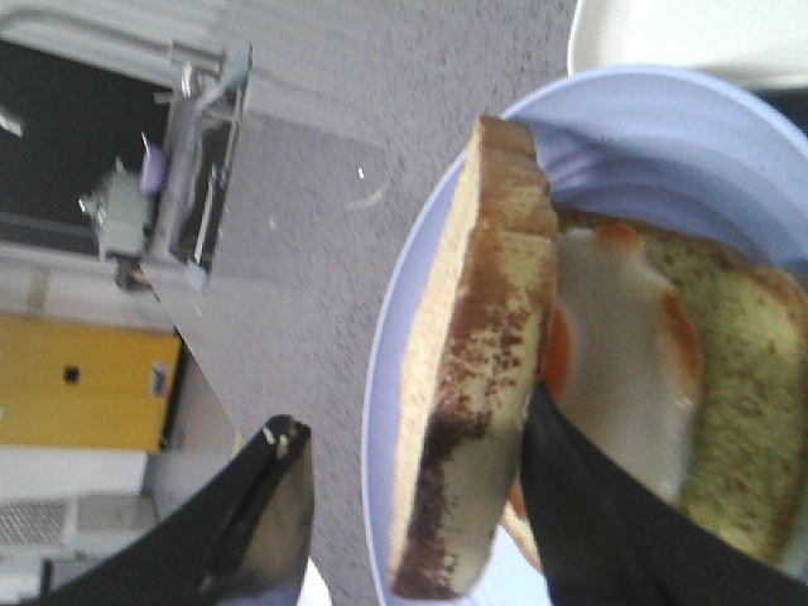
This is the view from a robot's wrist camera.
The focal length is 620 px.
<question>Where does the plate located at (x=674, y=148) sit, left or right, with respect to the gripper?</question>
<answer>Right for the plate located at (x=674, y=148).</answer>
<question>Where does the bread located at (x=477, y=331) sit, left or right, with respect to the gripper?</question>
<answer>Right for the bread located at (x=477, y=331).</answer>
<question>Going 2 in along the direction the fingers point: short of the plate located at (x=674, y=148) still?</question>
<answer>yes</answer>
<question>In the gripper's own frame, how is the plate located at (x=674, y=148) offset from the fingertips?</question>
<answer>Move 3.2 in right, 1.7 in up and 3.8 in forward.</answer>
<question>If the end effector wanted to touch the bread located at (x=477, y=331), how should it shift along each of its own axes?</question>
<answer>Using the gripper's own axes, the move from the fingertips to the bread located at (x=477, y=331) is 0.4 in right, 0.9 in up and 0.2 in forward.</answer>
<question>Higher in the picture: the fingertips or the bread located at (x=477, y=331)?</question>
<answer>The bread located at (x=477, y=331) is higher in the picture.</answer>
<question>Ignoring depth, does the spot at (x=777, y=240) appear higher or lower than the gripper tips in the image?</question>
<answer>In the image, the spot at (x=777, y=240) appears higher than the gripper tips.</answer>
